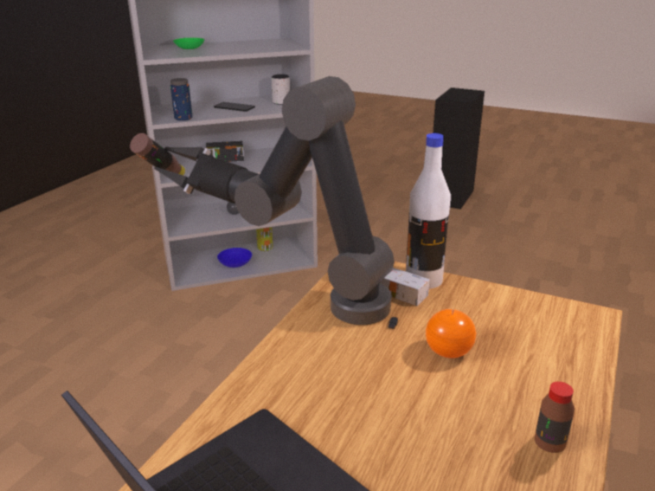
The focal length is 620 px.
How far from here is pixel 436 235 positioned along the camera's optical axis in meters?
1.18

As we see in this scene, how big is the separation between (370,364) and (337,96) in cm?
44.1

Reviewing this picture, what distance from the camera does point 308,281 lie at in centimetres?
269.5

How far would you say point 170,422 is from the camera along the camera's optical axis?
6.345 feet

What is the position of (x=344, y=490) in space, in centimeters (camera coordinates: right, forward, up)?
(2.2, 77.8, -30.8)

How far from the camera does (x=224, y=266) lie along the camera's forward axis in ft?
9.13

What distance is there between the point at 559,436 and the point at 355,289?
16.18 inches

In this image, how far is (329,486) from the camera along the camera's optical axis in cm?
78.4

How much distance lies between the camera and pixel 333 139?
1023mm

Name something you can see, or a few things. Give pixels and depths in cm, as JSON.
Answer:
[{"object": "bottle", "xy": [155, 154], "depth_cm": 125.8}]

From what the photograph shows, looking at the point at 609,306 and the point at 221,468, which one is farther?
the point at 609,306

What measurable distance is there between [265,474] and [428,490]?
0.21 metres

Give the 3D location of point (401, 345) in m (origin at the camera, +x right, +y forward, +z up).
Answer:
(0.128, 1.064, -0.173)

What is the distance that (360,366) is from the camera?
1.01 meters

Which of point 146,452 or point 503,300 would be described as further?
point 146,452

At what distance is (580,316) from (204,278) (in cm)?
184.2

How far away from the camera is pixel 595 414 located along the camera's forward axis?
35.94 inches
